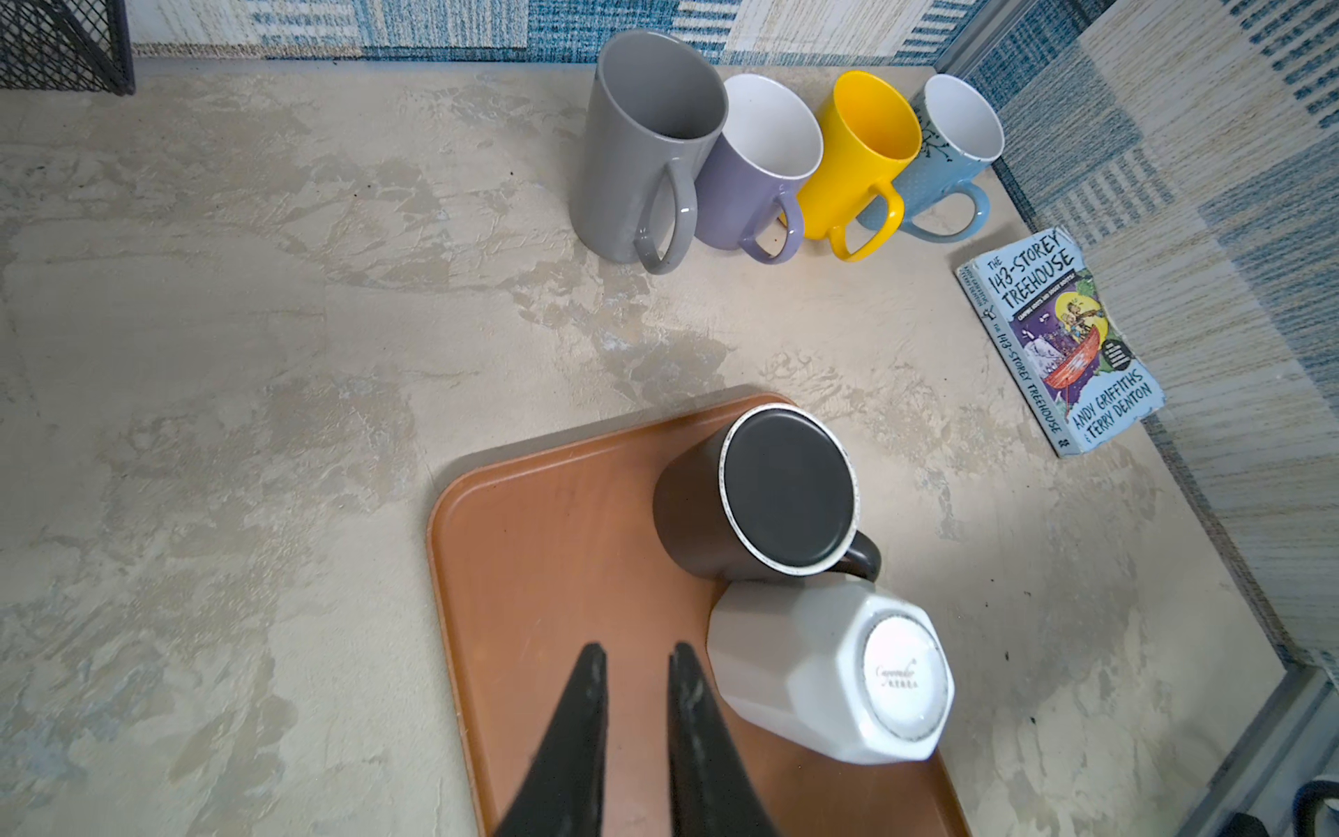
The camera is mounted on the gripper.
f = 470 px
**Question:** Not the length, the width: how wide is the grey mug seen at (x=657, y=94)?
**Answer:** around 7.2 centimeters

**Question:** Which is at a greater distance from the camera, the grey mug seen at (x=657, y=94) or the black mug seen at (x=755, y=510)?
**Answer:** the grey mug

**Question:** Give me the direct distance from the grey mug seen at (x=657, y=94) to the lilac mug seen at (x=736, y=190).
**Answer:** around 7.8 centimeters

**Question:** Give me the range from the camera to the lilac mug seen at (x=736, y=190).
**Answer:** around 33.3 centimeters

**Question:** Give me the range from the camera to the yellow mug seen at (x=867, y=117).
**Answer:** around 38.2 centimeters

